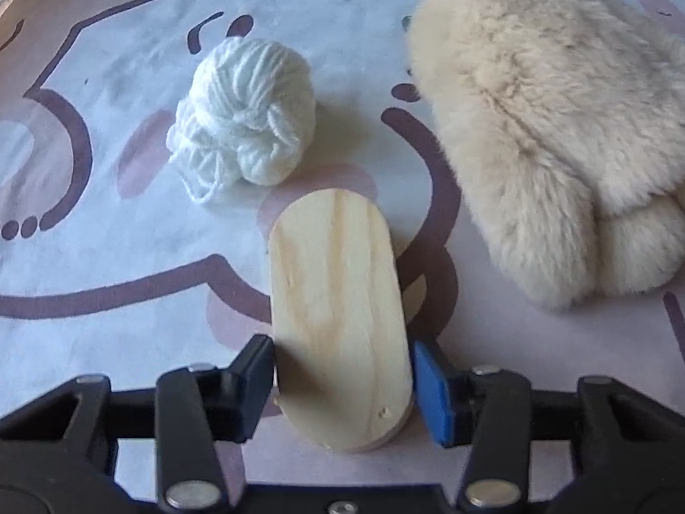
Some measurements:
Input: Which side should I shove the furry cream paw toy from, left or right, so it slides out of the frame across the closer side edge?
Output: Left.
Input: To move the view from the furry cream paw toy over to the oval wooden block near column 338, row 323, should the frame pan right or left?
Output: Left.
